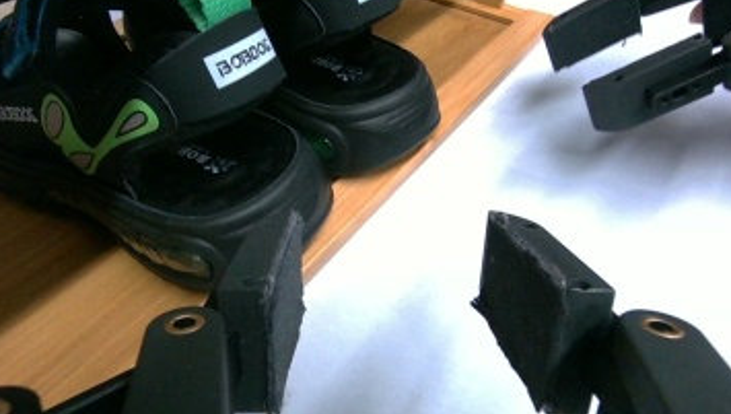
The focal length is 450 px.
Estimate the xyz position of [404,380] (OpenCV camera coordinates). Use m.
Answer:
(0.013, 0.058, 0.148)

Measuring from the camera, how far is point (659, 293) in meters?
0.173

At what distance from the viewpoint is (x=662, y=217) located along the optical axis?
19.8cm

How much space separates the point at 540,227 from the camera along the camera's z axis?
92 mm

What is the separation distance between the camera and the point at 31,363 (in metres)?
0.142

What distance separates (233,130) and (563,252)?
5.18 inches

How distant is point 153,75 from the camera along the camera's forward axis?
0.121 meters

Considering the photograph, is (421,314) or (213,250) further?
(421,314)

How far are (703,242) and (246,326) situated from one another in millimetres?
200

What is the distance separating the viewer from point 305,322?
0.529ft

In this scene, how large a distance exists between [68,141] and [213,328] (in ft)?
0.385

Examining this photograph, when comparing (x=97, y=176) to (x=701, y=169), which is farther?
(x=701, y=169)

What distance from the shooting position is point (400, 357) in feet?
0.504

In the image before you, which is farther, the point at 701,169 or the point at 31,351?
the point at 701,169

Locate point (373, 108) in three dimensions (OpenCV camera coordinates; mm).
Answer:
(3, -39, 180)

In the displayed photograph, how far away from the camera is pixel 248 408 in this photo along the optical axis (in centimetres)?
7.6

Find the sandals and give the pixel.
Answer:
(173,145)

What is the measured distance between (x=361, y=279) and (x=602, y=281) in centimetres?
11.1
